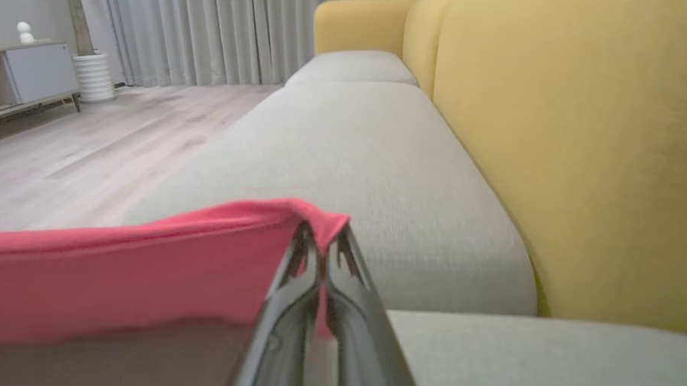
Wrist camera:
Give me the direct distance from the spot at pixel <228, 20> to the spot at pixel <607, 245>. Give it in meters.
3.36 m
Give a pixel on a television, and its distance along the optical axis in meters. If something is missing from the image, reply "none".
none
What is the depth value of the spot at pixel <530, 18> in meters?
0.55 m
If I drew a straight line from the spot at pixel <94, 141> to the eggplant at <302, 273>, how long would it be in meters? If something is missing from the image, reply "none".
none
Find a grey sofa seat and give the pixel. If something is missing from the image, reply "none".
<364, 148>
